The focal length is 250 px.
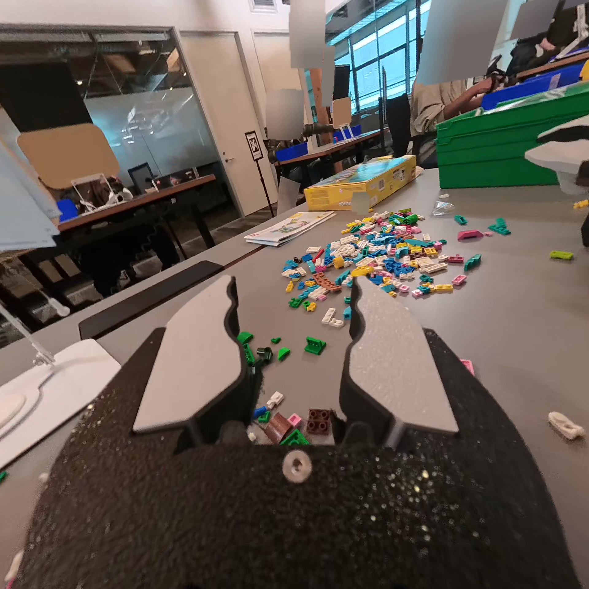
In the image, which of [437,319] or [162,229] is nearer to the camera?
[437,319]

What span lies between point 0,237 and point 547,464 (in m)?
0.442

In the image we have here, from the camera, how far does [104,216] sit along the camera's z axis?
131.8cm

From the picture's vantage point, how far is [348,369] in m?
0.075

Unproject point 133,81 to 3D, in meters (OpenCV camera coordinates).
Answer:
(-1.950, -2.585, 2.994)

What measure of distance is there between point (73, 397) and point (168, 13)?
464.7cm

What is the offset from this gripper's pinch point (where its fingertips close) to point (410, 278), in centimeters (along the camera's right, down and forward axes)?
(14.1, -1.0, 15.7)

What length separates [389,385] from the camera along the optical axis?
7.0cm

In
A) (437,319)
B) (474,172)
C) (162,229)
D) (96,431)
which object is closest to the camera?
(96,431)

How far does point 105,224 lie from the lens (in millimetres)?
1422

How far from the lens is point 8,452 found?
0.726ft

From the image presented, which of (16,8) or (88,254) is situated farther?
(16,8)

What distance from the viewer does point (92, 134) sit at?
1218mm

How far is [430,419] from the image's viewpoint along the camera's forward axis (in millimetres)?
62

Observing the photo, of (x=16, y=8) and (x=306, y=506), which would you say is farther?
(x=16, y=8)

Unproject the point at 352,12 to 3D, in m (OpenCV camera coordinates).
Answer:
(0.968, -4.677, 4.093)

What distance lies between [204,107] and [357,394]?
14.711ft

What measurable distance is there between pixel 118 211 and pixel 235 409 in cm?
166.1

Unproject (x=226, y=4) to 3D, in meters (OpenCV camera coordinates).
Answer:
(-0.927, -3.978, 3.386)

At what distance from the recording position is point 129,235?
1.465 metres

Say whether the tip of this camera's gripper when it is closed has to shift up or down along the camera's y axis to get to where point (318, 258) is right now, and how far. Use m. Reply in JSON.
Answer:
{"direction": "up", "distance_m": 0.052}

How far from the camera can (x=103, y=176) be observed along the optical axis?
1312 mm

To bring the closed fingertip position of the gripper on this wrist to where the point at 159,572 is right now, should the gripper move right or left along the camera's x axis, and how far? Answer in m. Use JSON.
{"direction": "left", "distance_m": 0.021}

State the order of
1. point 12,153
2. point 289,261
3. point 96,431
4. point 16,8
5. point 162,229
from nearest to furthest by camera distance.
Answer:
point 96,431
point 12,153
point 289,261
point 162,229
point 16,8

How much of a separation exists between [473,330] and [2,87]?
5.600 ft

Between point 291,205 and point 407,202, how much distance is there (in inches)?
99.33

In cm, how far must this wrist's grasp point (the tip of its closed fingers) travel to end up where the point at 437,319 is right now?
16.7
